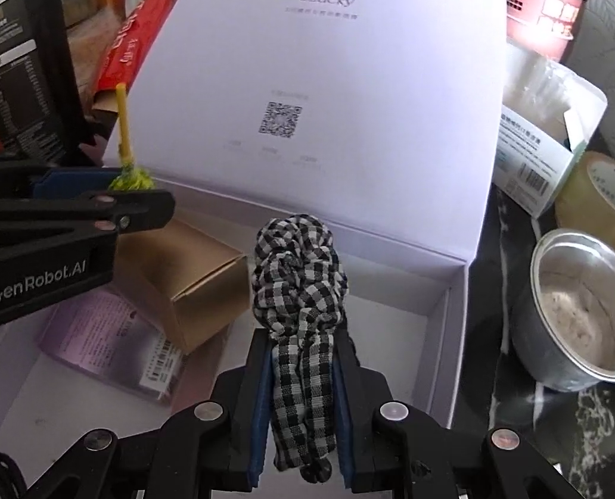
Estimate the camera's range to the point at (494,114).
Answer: Approximately 6.4 inches.
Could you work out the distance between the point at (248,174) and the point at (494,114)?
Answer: Estimated: 5.2 inches.
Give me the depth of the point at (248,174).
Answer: About 7.2 inches.
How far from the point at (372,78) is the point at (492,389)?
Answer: Roughly 7.2 inches in a straight line.
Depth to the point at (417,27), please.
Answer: The camera is 6.9 inches from the point at (417,27).
